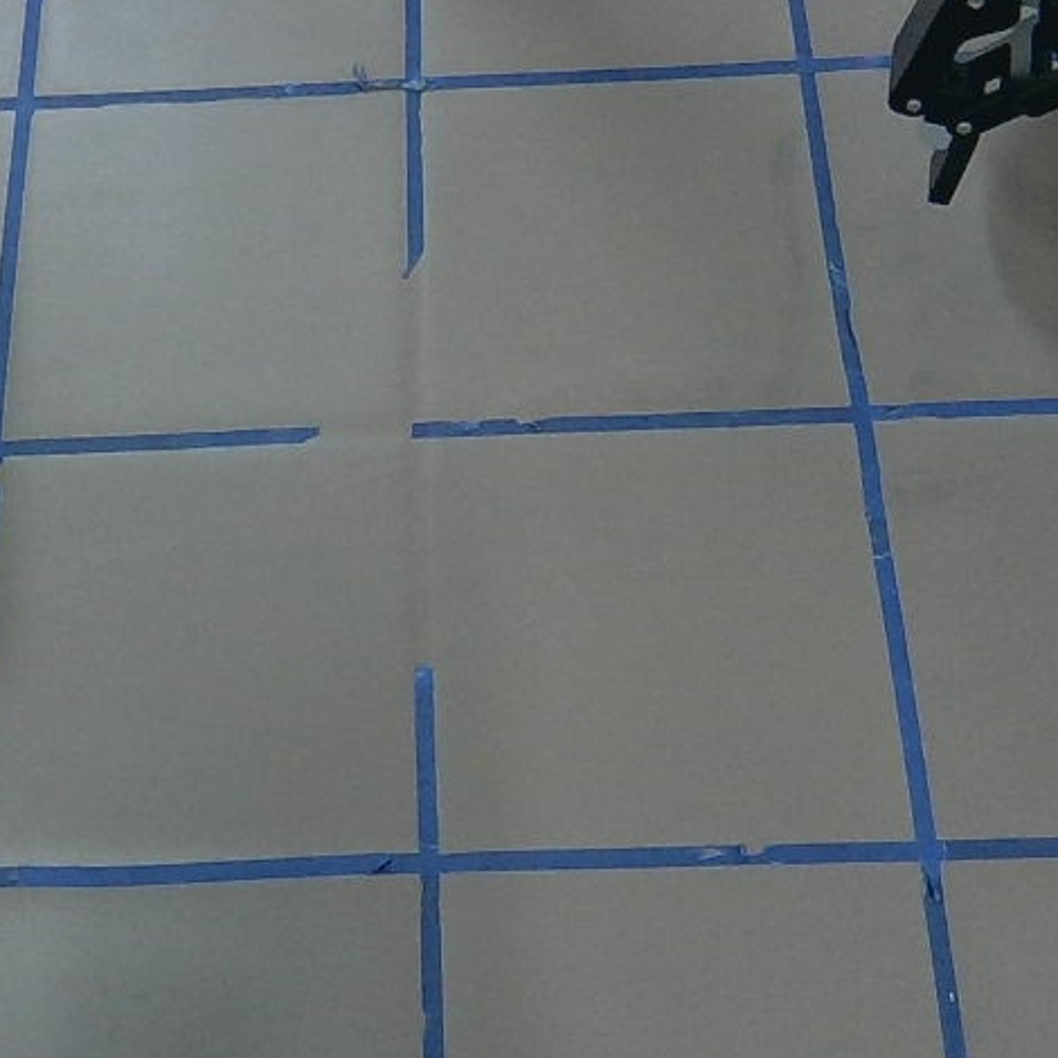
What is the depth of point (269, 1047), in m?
0.752
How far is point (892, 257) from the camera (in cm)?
91.1
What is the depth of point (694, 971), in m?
0.758
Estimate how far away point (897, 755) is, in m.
0.796
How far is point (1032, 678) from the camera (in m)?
0.806
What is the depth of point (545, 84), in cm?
98.1
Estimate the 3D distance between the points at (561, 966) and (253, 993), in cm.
15.1
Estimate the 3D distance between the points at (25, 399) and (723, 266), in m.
0.412
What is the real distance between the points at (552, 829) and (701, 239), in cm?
35.7
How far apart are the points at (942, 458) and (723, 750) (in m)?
0.209
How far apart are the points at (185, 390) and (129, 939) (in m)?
0.303
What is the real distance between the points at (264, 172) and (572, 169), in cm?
18.7
